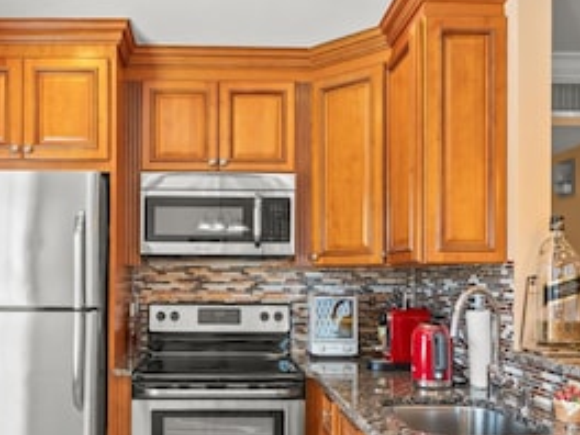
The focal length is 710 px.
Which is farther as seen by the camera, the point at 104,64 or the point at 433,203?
the point at 104,64

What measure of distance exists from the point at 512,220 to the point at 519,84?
1.57 ft

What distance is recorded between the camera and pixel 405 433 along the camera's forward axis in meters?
1.80

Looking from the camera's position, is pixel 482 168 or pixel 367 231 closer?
pixel 482 168

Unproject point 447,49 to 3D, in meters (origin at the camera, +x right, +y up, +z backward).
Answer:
(0.56, 0.60, -2.69)

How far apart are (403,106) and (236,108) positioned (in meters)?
0.87

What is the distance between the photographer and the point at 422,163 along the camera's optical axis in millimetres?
2705

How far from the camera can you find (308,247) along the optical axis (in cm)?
350

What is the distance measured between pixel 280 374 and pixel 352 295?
728 millimetres

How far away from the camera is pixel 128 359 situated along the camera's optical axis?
3.39m

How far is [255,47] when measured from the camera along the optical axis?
3.45 meters

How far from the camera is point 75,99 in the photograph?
10.3 ft

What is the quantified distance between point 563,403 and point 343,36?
193 cm

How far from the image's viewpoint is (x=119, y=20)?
307cm

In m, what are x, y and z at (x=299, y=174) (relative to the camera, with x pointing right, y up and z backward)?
(0.04, 0.20, -3.50)

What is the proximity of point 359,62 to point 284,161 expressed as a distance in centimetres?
57

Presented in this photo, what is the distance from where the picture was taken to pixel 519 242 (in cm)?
257

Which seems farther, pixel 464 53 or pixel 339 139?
pixel 339 139

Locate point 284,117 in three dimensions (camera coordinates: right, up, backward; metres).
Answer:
(-0.04, 0.48, -3.50)

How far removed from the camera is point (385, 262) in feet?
10.6

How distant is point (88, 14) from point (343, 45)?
1.14 m
